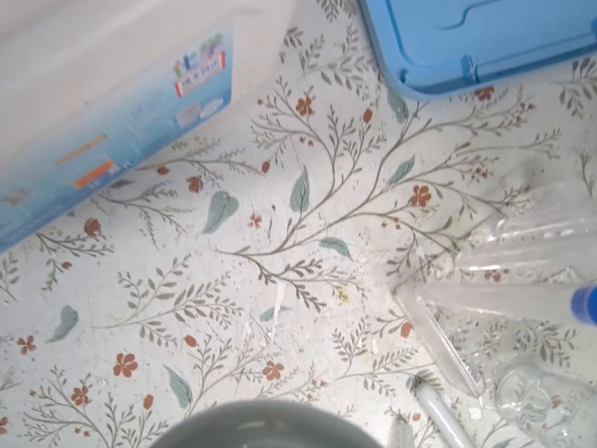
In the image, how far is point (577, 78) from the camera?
0.333 meters

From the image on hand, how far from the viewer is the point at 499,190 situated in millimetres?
312

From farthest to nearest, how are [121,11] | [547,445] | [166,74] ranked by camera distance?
[547,445] > [166,74] > [121,11]

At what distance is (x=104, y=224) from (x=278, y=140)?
0.137 metres

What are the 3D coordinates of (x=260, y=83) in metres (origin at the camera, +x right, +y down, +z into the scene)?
(-0.027, -0.085, 0.267)

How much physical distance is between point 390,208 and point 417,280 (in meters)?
0.054

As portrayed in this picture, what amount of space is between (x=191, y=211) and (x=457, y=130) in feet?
0.681

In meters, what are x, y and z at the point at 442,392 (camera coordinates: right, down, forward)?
(0.106, 0.118, 0.287)

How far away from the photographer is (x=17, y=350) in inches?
9.68

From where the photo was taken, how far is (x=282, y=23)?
205mm

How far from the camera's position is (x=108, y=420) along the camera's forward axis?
0.249 meters

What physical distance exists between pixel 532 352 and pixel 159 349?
0.914 ft

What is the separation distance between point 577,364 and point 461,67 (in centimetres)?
22.9

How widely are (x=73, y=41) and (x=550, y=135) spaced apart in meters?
0.333

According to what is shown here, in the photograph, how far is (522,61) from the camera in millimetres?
321

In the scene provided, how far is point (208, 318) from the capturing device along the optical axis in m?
0.268

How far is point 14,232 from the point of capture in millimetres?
214

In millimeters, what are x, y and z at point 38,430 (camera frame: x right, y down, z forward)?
(-180, 133, 241)

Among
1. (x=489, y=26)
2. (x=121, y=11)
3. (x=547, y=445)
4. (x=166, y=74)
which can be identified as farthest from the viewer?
(x=489, y=26)

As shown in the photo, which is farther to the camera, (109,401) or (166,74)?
(109,401)

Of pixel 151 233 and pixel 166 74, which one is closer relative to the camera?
pixel 166 74

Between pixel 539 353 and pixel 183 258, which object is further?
pixel 539 353

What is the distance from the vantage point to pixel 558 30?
32.7cm
